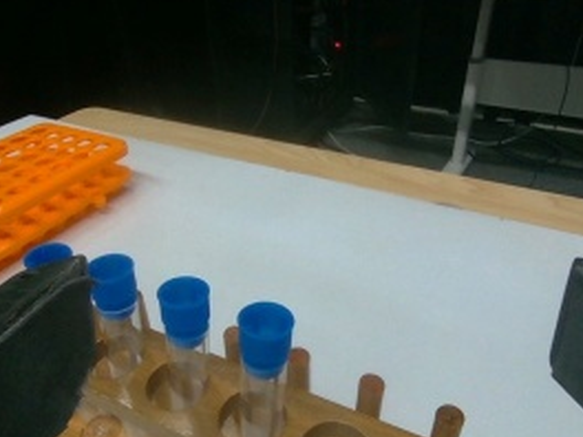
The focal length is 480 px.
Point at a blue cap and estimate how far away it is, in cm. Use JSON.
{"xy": [266, 321], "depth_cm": 14.4}
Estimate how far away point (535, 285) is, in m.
0.325
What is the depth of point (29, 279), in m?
0.075
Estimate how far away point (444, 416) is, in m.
0.166
